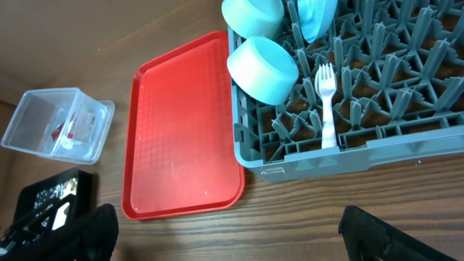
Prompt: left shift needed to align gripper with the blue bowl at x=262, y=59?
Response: no

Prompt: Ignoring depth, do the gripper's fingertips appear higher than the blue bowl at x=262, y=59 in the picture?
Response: No.

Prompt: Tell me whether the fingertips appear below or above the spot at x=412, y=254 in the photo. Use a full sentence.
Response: In the photo, the fingertips are above the spot at x=412, y=254.

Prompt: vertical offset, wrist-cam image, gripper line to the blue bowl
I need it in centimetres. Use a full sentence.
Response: The end-effector-frame vertical offset from the gripper line to the blue bowl comes out to 2.4 centimeters up.

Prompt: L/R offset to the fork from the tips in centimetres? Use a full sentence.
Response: Relative to the jaws, the side-to-side position of the fork is 14.7 centimeters to the right.

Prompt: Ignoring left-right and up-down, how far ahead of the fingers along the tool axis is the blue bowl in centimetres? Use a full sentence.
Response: Only counting the approach direction, the blue bowl is forward of the fingertip plane by 26.9 centimeters.

